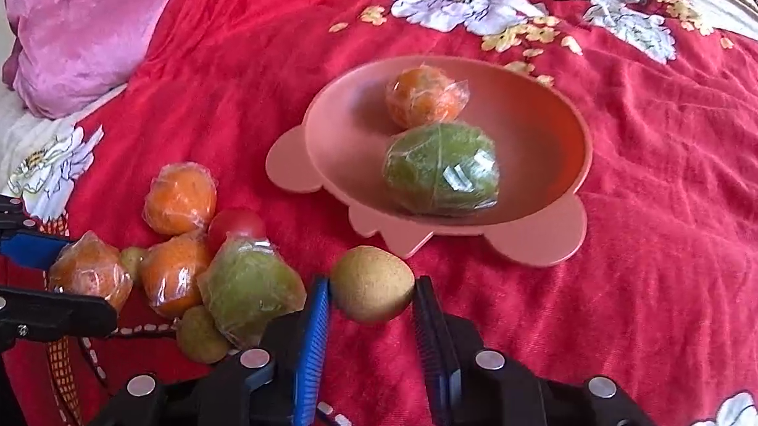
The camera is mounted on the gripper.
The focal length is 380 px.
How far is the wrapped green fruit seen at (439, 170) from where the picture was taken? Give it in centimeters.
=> 15.5
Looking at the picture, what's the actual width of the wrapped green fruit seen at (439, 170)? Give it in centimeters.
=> 4.9
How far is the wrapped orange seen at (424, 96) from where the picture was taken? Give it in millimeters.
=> 204
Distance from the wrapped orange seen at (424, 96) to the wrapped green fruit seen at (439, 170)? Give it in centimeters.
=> 6.6
